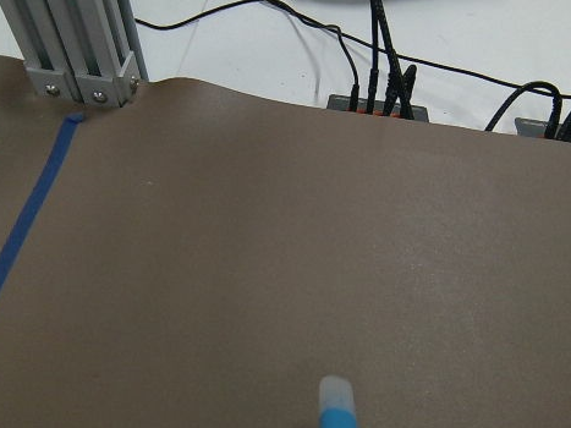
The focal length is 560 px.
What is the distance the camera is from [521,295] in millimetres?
325

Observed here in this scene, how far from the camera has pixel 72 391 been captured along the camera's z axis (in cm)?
28.8

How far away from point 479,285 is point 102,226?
0.230 m

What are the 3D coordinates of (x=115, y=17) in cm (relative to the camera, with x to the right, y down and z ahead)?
(-10.7, -12.3, 36.4)

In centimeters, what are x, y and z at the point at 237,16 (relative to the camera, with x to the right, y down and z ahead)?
(-5.2, -21.7, 63.5)

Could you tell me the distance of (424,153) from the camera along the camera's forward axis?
1.269 ft

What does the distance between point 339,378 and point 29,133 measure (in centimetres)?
26.4

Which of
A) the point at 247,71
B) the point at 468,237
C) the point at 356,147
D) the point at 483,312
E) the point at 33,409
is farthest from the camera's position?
the point at 247,71

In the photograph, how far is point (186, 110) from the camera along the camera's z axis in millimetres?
404

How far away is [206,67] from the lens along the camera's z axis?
0.587 meters

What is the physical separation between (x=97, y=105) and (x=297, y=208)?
0.164 meters

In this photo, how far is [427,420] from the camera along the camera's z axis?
0.283 metres

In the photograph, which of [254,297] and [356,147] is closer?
[254,297]

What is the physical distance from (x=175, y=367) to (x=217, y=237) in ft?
0.275

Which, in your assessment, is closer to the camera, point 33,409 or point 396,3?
point 33,409

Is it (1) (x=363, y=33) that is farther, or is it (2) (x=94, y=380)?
(1) (x=363, y=33)

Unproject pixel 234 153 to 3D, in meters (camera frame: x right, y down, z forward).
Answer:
(-0.034, -0.041, 0.383)

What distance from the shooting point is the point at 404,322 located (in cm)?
31.4

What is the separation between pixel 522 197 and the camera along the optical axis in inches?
14.43

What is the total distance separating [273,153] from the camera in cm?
38.4

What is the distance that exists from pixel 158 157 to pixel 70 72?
0.082 m

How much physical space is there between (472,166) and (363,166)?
74mm

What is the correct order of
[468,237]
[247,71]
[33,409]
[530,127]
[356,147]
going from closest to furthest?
[33,409] < [468,237] < [356,147] < [530,127] < [247,71]
